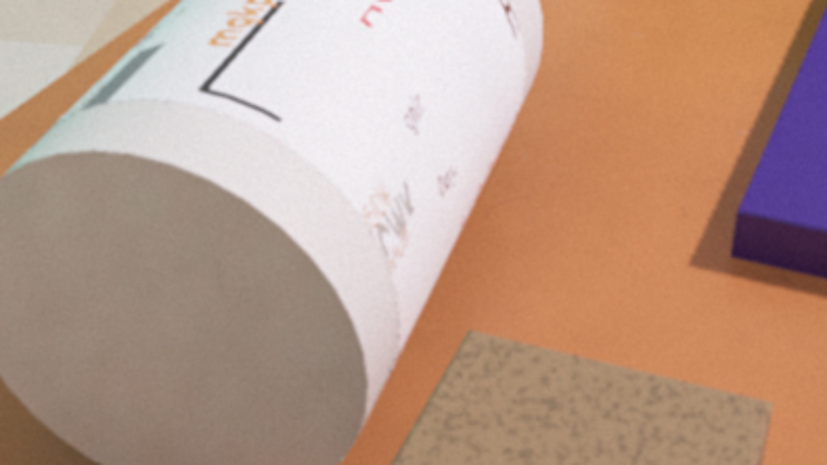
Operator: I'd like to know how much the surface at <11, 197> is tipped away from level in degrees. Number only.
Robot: 90
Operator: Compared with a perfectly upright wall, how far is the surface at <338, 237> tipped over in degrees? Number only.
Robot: 35
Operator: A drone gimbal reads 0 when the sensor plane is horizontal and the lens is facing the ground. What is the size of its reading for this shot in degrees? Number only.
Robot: 55
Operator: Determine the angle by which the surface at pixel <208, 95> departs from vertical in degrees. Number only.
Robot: 84
